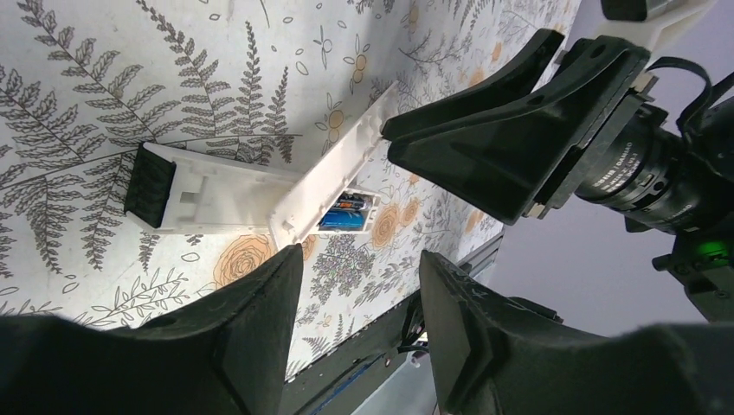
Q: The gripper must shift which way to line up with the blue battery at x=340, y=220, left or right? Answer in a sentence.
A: Relative to the gripper, the blue battery at x=340, y=220 is on the left.
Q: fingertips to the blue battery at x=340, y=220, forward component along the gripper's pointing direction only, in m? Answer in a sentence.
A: The forward offset of the blue battery at x=340, y=220 from the gripper's fingertips along the approach axis is 0.057 meters.
